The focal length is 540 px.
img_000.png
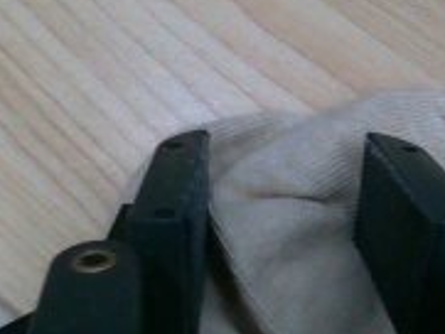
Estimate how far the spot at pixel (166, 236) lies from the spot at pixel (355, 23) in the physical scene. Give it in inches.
3.8

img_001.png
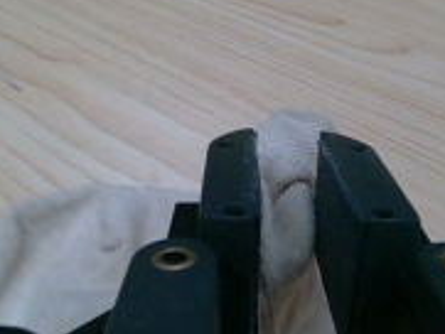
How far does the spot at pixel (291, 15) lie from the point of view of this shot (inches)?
9.8

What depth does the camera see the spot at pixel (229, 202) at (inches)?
3.0

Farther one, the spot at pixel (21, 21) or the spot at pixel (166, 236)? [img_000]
spot at pixel (21, 21)

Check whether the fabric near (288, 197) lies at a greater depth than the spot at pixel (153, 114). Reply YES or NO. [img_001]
NO.

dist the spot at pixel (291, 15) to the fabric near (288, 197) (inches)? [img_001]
6.8

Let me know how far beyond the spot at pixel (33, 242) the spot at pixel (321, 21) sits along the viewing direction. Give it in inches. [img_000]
1.3

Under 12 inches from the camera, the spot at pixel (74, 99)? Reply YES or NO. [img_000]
YES.

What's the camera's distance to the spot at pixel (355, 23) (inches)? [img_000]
5.6

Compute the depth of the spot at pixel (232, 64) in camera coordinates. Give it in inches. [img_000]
5.2

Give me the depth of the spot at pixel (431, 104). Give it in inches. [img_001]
8.4

